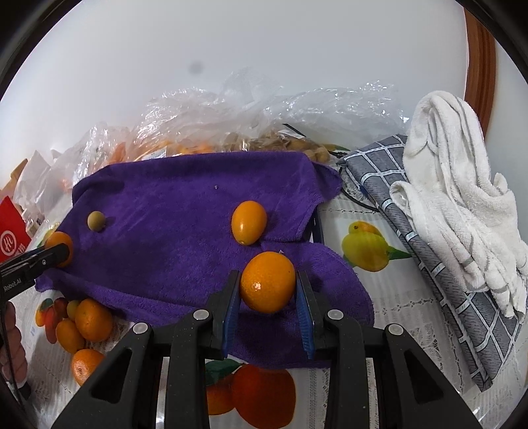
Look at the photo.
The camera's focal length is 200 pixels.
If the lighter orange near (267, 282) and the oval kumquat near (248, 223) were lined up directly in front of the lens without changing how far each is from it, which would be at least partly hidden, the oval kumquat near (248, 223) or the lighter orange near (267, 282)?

the oval kumquat

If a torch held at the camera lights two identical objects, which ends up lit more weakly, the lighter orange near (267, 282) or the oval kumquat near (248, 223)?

the oval kumquat

